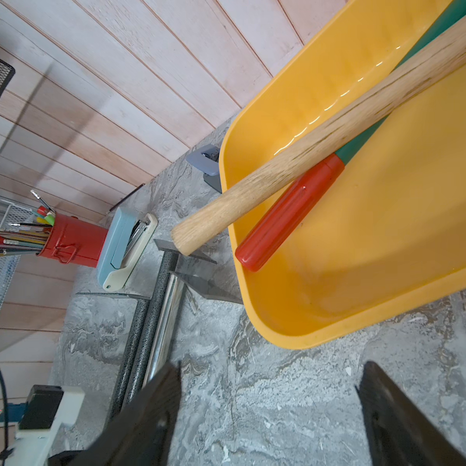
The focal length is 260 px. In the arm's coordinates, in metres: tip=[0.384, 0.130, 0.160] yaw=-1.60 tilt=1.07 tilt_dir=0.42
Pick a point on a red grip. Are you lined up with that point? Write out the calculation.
Red grip: at (284, 216)
Going straight down, the gripper lands at: (390, 373)
Gap right in the picture ≈ -0.041 m
Gap up in the picture ≈ 0.105 m
Picture right, in the arm's axes = (cos(yaw), sin(yaw)) = (cos(-1.60), sin(-1.60)) = (-0.029, -1.000)
Picture up, in the arm's axes = (-sin(yaw), cos(yaw)) = (1.000, -0.029)
Move = gap right × picture right + gap up × picture up = -0.041 × (-0.029, -1.000) + 0.105 × (1.000, -0.029) = (0.106, 0.038) m
Goal = tip + move = (0.384, 0.130) + (0.106, 0.038) = (0.490, 0.168) m
Length of the move = √(0.106² + 0.038²) = 0.113 m
Lined up (within 0.02 m)? 0.113 ≥ 0.02, so no
